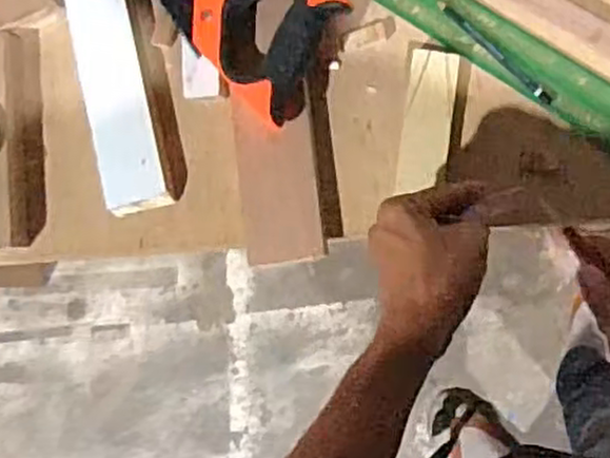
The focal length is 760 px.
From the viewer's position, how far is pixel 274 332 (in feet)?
4.730

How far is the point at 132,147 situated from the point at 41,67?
4.62 inches

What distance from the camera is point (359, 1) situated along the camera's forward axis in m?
0.612

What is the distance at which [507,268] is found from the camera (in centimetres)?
133.6

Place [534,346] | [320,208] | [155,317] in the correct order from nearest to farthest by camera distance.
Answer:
[320,208]
[534,346]
[155,317]

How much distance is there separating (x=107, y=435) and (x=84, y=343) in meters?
0.173

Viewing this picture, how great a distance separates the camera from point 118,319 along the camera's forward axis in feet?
4.958

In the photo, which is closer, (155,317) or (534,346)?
(534,346)

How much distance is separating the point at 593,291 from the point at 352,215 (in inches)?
7.97

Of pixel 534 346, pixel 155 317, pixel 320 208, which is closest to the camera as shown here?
pixel 320 208

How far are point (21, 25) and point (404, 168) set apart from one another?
345mm

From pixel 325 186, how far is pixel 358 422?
241mm

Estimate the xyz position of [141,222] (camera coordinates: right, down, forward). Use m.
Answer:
(-0.127, -0.007, 0.643)

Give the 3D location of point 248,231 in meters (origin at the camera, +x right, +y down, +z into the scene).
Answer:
(-0.042, 0.001, 0.611)

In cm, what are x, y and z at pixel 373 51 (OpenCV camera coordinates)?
(5.6, -14.4, 60.6)

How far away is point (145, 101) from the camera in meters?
0.642

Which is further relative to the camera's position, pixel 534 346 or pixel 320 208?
pixel 534 346

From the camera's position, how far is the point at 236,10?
2.003 ft

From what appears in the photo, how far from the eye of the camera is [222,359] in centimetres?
146.2

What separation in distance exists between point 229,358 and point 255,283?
14.6 centimetres

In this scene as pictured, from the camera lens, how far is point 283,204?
596 mm

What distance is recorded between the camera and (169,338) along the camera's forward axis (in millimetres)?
1484
